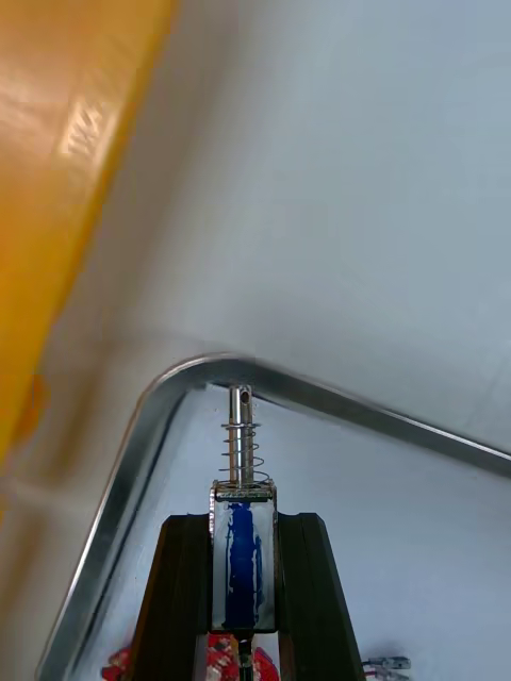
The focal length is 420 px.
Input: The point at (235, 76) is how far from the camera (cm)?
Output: That's 18.7 cm.
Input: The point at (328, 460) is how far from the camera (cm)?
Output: That's 22.0 cm.
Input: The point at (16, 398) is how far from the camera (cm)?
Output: That's 13.1 cm.
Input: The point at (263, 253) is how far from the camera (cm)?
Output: That's 20.1 cm.
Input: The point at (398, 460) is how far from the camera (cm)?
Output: That's 22.5 cm.
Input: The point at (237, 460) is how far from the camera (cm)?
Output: That's 10.1 cm.
